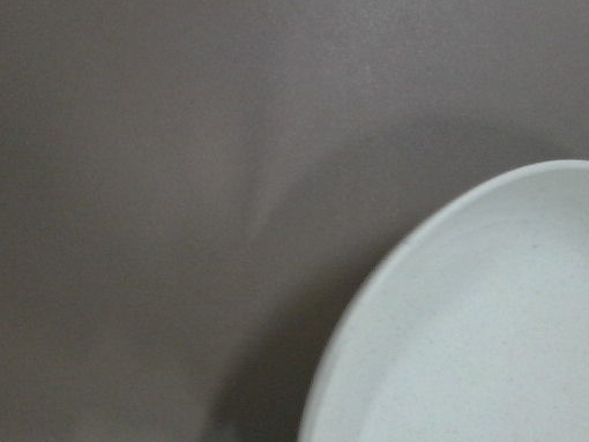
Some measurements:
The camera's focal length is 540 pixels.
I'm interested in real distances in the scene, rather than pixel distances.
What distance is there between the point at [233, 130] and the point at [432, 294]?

8.6 cm.

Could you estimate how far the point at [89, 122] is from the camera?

16.3 cm.

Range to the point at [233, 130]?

17.8 cm.

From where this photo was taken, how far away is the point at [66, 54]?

16.2 cm.

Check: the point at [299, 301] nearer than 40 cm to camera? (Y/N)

Y.

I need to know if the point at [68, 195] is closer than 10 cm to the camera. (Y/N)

N.

